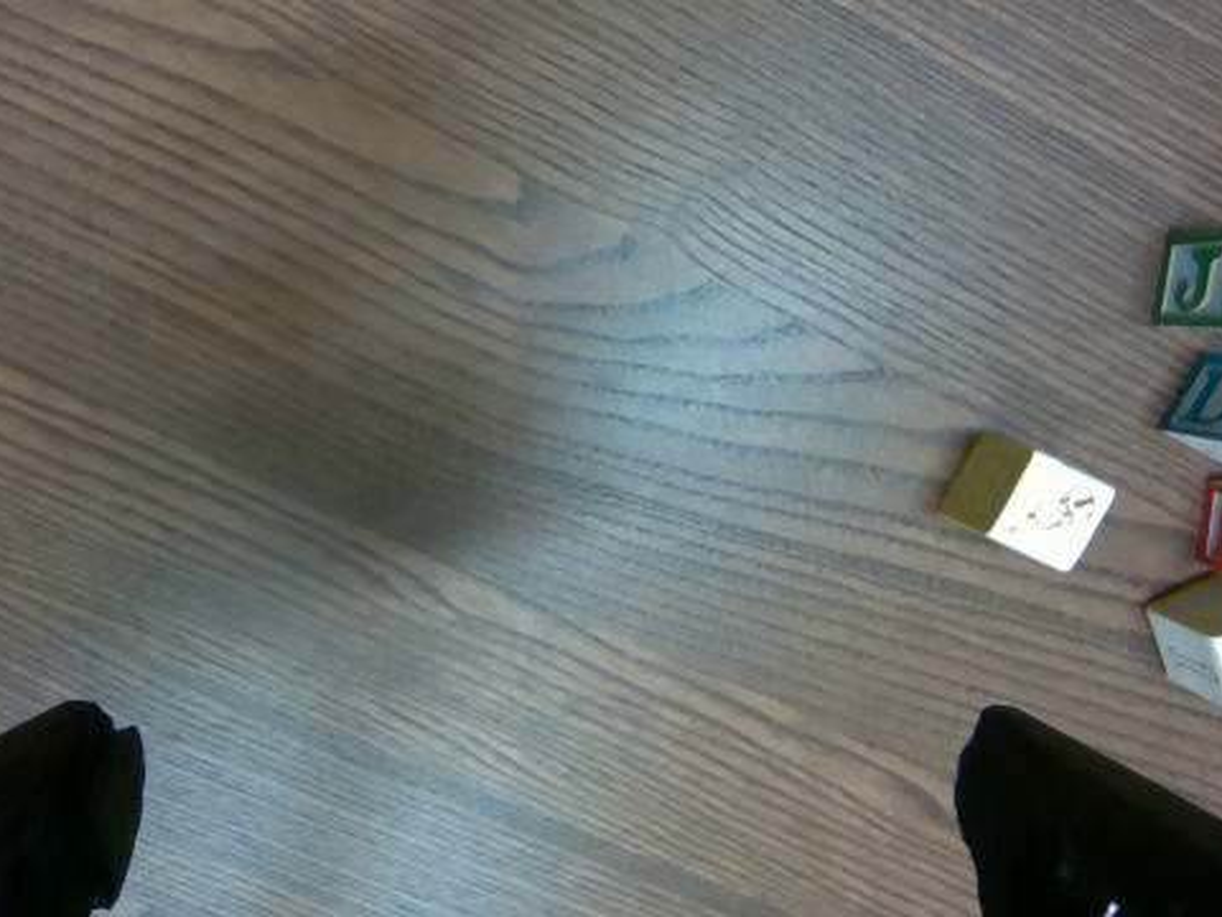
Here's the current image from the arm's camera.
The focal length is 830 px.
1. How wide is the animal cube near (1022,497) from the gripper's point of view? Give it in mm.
I'd put it at 29 mm.
